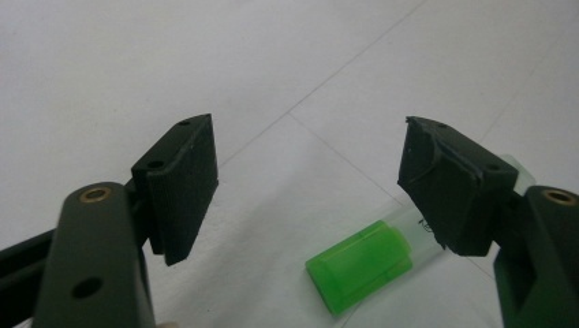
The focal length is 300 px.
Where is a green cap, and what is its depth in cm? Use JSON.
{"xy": [365, 261], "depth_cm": 12.6}
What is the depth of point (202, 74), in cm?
18.7
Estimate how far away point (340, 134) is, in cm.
16.8
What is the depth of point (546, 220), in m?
0.06
